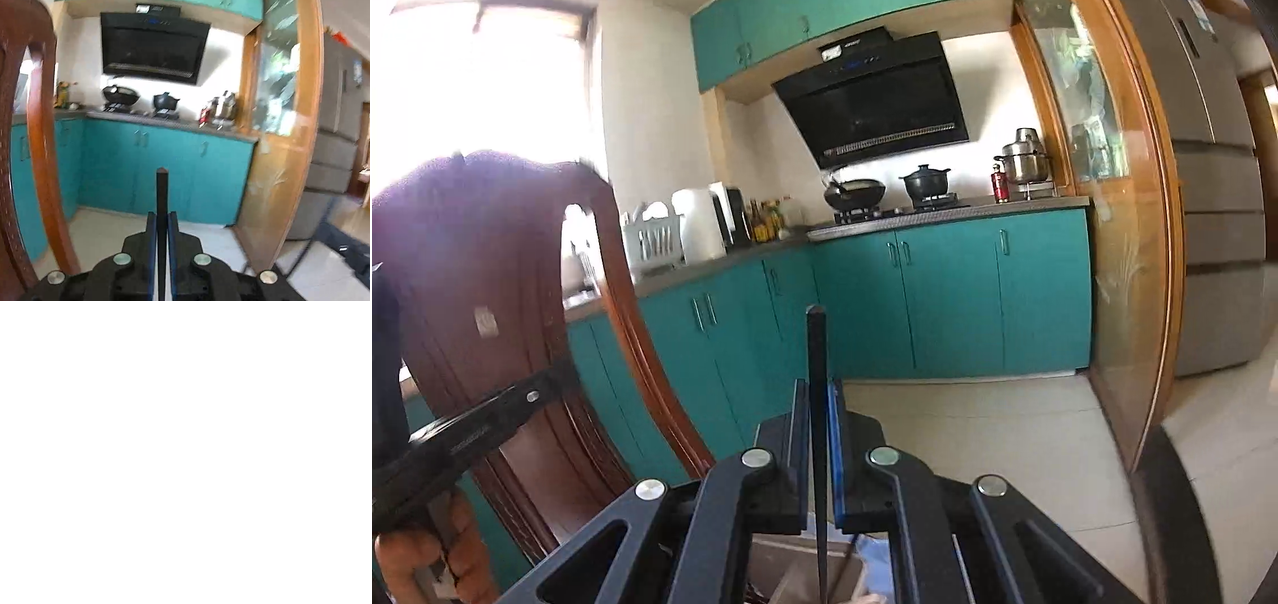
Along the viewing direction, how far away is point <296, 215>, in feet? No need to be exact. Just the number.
5

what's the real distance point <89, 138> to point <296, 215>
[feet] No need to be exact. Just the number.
6

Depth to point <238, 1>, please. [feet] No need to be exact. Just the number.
5

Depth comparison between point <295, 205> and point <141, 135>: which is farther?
point <141, 135>

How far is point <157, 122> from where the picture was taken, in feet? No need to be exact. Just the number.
5

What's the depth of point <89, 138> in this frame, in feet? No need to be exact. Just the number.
5

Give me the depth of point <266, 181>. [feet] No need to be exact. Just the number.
4

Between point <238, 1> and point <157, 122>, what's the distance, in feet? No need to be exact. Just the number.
4

